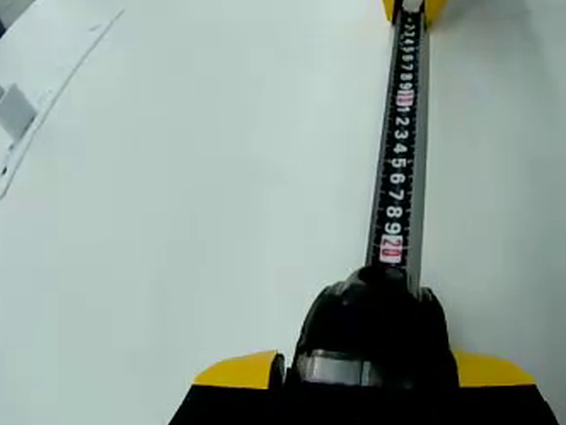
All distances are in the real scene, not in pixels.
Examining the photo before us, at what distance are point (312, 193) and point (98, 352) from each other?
0.173 metres

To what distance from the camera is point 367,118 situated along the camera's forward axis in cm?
22.8

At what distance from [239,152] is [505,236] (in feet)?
0.575

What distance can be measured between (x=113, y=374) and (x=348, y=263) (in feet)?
0.523

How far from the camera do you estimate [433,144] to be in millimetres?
209

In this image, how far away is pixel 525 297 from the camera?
15.6 centimetres

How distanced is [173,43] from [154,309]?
265 mm

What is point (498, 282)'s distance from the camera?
0.164m

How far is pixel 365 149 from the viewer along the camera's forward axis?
21.8cm

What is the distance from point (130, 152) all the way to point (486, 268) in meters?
0.263

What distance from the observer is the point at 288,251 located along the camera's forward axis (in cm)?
20.2

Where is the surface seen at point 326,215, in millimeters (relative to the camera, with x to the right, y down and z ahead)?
(25, 2, 205)

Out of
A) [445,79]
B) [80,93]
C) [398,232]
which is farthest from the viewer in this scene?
[80,93]

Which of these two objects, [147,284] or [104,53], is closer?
[147,284]

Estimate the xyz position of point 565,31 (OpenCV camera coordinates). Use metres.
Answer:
(0.251, -0.170, 0.226)

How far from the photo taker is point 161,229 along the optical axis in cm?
22.6

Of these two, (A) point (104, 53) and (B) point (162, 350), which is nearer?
(B) point (162, 350)

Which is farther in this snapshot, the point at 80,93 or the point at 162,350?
the point at 80,93

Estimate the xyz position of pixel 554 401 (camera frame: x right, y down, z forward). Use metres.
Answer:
(0.131, 0.104, 0.128)

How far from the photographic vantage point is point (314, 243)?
20.0 centimetres

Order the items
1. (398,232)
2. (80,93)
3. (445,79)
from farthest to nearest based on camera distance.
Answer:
(80,93) > (445,79) > (398,232)

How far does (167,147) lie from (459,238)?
0.686 ft

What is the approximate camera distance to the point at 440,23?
0.261m
